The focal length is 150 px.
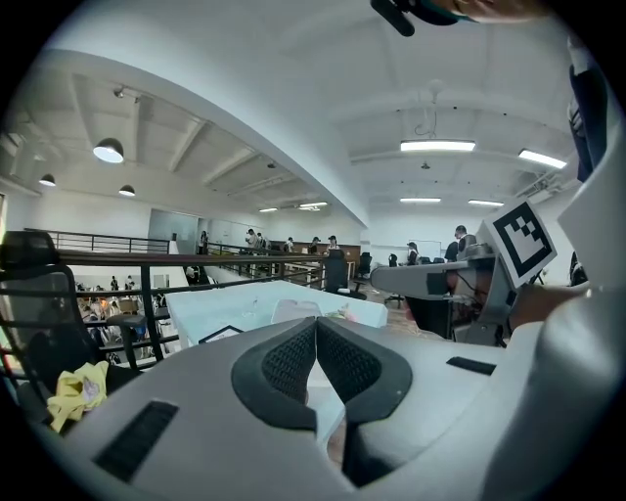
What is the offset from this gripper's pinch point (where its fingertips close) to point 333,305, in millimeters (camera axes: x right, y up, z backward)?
(114, -324, -824)

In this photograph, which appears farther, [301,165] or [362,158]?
[362,158]

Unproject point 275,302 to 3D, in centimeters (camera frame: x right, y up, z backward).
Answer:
(-24.3, -33.8, -87.3)

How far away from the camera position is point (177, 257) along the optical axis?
781mm

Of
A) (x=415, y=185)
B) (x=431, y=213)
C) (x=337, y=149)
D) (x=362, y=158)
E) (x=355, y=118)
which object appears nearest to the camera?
(x=355, y=118)

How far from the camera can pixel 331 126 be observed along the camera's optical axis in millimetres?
2463

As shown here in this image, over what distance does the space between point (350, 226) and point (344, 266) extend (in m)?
3.842

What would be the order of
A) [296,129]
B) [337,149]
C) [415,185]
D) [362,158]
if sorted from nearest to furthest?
[296,129], [337,149], [362,158], [415,185]

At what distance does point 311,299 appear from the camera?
1015 mm

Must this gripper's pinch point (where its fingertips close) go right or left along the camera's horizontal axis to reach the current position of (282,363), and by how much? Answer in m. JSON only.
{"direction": "left", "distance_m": 0.026}

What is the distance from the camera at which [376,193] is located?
16.851ft

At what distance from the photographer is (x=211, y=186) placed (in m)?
5.051

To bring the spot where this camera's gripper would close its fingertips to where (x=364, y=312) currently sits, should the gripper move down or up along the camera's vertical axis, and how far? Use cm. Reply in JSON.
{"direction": "down", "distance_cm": 34.3}

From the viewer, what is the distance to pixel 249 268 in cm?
420.4

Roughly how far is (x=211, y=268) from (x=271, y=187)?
3.772 meters

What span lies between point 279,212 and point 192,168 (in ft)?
12.905

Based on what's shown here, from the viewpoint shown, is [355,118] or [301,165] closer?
[301,165]

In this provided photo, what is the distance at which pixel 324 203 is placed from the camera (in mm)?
5850

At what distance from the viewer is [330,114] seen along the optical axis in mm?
2230

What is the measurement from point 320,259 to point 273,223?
187.73 inches

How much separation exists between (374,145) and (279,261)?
3.356 meters

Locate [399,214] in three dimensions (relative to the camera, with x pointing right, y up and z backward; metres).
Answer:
(3.385, 1.347, -5.344)

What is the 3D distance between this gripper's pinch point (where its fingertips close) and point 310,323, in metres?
0.019

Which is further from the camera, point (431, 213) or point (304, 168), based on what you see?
point (431, 213)

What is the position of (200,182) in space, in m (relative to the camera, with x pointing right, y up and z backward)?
(-4.433, 2.566, -4.615)

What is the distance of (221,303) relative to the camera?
2.345 ft

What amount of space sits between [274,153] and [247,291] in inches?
58.86
